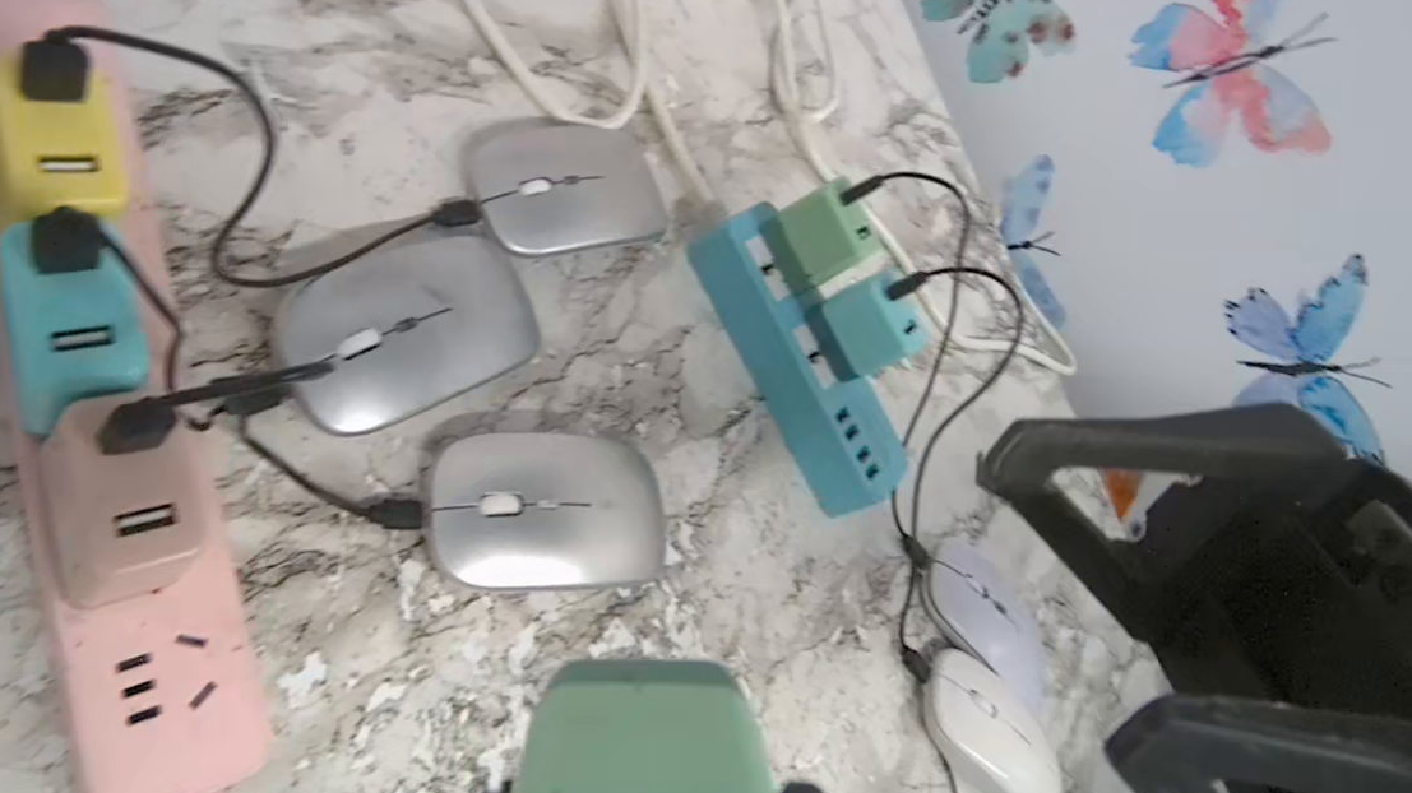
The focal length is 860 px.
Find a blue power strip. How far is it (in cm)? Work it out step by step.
Pixel: (832, 421)
Opposite edges: (725, 223), (876, 502)
Size in the image = √((876 - 725)² + (502 - 223)²) = 317 px
Real size ≈ 15.6 cm
Distance = focal length × real size / size in the image = 860 × 15.6 / 317 = 42.3 cm
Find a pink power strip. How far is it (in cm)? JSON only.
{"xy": [152, 654], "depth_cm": 22.7}
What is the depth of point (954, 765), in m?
0.45
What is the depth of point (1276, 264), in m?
0.65
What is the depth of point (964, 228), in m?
0.68
